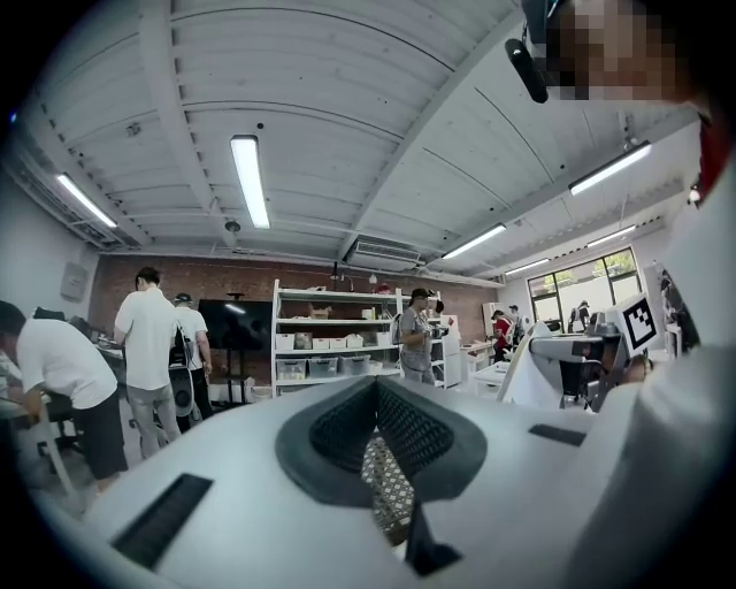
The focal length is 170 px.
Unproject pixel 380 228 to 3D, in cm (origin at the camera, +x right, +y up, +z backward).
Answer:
(14.5, 102.2, -266.7)

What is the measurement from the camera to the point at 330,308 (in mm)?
2588

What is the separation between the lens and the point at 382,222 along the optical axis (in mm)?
2531

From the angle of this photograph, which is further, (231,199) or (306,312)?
(306,312)

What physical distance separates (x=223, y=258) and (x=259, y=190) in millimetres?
2018

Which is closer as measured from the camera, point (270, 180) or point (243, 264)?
point (270, 180)

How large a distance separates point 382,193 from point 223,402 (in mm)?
3691

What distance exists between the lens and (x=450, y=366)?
10.188 ft

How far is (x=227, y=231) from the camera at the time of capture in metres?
2.187

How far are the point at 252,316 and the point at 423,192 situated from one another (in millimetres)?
2819

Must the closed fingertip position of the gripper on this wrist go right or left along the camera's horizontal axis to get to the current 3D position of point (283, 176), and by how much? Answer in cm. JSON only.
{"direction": "left", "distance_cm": 94.5}

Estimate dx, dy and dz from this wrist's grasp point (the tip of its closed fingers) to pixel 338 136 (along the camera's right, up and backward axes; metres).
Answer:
(-0.288, 1.410, -1.083)

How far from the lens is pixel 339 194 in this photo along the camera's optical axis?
1.923 metres

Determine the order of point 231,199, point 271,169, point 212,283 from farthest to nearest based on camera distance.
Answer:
point 212,283, point 231,199, point 271,169

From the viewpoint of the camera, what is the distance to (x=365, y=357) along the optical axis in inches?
96.50

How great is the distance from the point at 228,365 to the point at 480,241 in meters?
4.147

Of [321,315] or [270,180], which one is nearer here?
[270,180]

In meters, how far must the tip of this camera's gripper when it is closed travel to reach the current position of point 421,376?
2.097

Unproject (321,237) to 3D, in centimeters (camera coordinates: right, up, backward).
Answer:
(-85.4, 94.9, -286.2)

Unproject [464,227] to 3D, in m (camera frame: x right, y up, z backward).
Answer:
(1.560, 1.096, -2.614)

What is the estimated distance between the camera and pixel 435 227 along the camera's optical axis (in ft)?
8.701

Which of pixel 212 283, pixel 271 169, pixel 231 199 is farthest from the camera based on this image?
pixel 212 283

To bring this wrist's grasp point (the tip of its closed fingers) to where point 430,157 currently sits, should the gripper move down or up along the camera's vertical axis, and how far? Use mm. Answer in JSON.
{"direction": "up", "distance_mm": 1385}

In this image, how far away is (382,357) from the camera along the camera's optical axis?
3.180m

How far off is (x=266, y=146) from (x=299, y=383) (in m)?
2.710

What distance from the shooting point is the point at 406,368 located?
6.321ft

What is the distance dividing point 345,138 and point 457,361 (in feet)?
13.013
